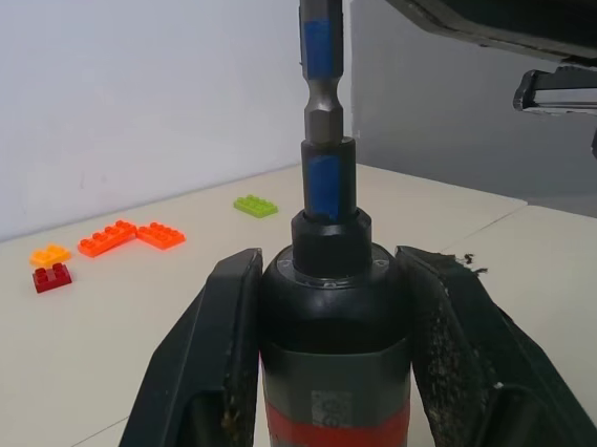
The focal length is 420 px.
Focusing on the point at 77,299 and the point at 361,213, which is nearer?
the point at 361,213

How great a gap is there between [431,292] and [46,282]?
1.388ft

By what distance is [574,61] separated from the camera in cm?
7.9

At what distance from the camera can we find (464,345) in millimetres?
62

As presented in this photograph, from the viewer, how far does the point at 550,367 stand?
62 millimetres

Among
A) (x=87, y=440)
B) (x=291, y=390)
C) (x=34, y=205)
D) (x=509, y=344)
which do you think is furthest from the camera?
(x=34, y=205)

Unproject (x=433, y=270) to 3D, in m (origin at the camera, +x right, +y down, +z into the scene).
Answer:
(0.025, 0.009, 0.078)

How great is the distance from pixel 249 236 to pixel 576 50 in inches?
17.34

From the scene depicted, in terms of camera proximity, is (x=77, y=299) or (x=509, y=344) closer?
(x=509, y=344)

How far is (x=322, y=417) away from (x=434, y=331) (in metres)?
0.029

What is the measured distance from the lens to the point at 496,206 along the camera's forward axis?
53.8cm

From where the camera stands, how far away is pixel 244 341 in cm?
6.8

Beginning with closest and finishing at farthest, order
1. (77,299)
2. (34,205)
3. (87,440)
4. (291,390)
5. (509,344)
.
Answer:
(509,344), (291,390), (87,440), (77,299), (34,205)

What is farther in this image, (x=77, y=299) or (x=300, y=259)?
(x=77, y=299)

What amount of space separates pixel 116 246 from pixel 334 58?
18.76 inches

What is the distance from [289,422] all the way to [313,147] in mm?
56

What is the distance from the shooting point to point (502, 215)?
50.8 centimetres

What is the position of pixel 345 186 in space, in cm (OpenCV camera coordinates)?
(0.9, -0.7, 7.9)

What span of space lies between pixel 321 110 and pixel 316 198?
16 millimetres

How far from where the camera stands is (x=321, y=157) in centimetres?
7.7

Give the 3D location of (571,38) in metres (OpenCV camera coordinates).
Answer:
(0.046, -0.031, 0.069)

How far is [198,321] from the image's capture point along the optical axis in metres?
0.068

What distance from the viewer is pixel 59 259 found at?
45.7 cm
